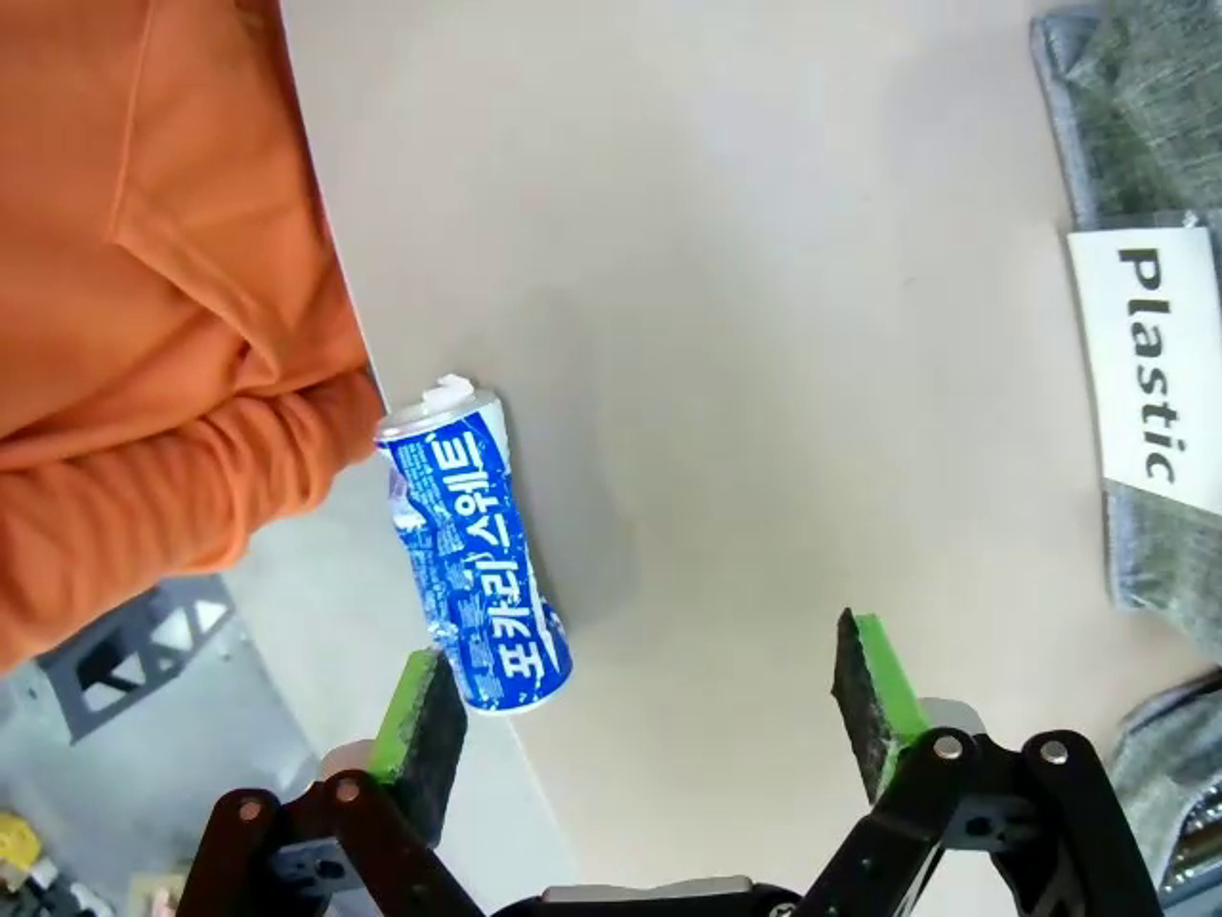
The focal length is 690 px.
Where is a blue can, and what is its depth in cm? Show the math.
Pixel: (474, 575)
Edges: (428, 388), (515, 711)
Size in pixels = √((515 - 428)² + (711 - 388)²) = 335 px
Real size ≈ 13.2 cm
Distance from the camera = focal length · real size / size in pixels = 690 · 13.2 / 335 = 27.2 cm
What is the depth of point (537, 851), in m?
1.452
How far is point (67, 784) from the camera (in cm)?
184.5
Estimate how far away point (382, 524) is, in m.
1.285
